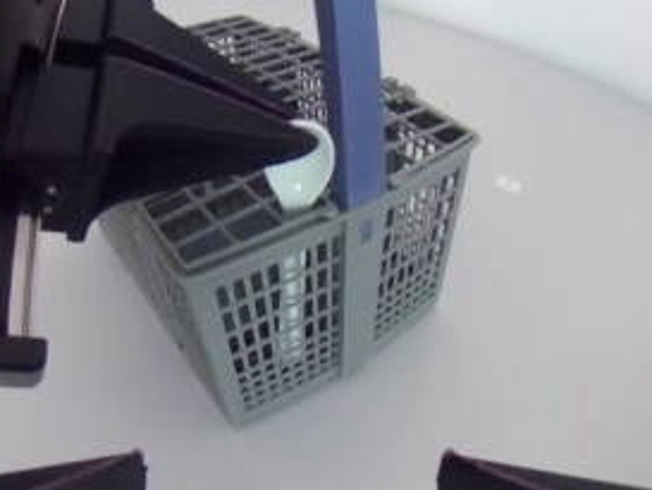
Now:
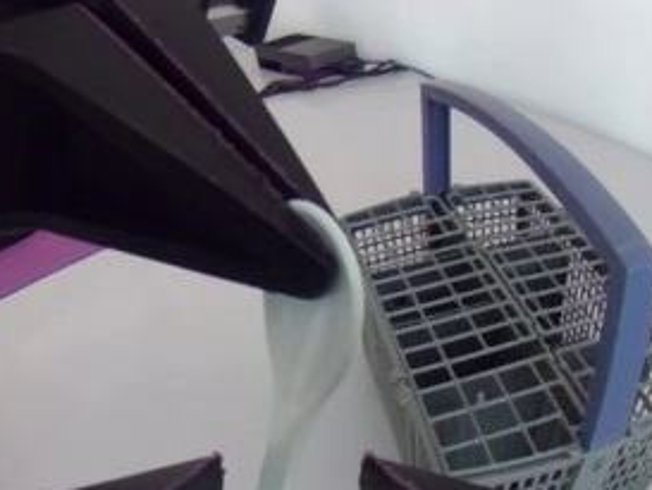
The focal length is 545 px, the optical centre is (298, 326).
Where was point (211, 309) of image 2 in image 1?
out of view
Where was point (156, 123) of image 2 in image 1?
moved
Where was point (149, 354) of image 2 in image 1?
out of view
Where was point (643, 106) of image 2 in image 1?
out of view
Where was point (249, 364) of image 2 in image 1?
out of view
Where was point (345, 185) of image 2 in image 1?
hidden
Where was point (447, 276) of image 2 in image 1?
hidden
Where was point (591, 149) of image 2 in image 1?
hidden
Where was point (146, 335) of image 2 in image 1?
out of view
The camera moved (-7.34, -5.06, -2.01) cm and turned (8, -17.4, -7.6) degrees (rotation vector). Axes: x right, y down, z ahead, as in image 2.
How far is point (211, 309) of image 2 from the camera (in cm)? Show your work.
Same point in image 1: out of view, so can't triangulate
Depth by eye ≈ 51.8 cm
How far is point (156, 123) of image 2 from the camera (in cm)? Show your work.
Same point in image 1: it moved, so can't triangulate
Depth by eye ≈ 8.5 cm
